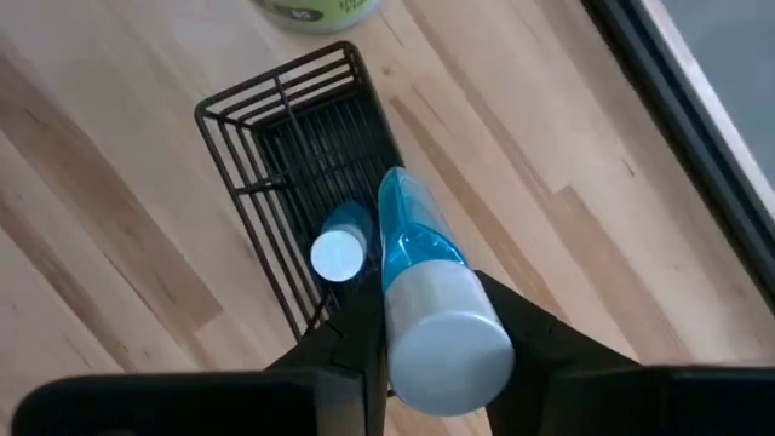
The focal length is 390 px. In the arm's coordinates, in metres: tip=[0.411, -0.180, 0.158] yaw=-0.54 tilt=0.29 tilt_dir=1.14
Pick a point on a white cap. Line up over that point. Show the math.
White cap: at (451, 351)
Spot straight below the gripper: (433, 284)
Offset right in the image ≈ 0.001 m
Offset up in the image ≈ -0.002 m
Image right, in the arm's axes = (cos(yaw), sin(yaw)) = (cos(-0.54), sin(-0.54)) = (0.858, -0.514)
Image up, in the arm's axes = (-sin(yaw), cos(yaw)) = (0.514, 0.858)
Move = offset right × image right + offset up × image up = 0.001 × (0.858, -0.514) + (-0.002) × (0.514, 0.858) = (0.000, -0.002) m
Goal = tip + move = (0.411, -0.180) + (0.000, -0.002) = (0.411, -0.182) m
Distance to move = √(0.000² + (-0.002)²) = 0.002 m
Lined up before moving (within 0.02 m)? 0.002 < 0.02, so yes
